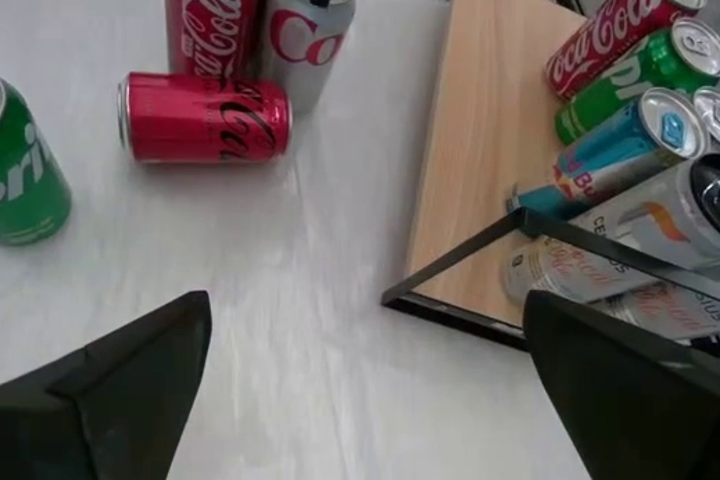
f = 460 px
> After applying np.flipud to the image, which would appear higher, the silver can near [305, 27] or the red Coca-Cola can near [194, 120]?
the red Coca-Cola can
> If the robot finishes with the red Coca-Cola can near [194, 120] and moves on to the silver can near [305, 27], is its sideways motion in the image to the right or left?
right
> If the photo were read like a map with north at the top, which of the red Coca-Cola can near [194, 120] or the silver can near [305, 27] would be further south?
the red Coca-Cola can
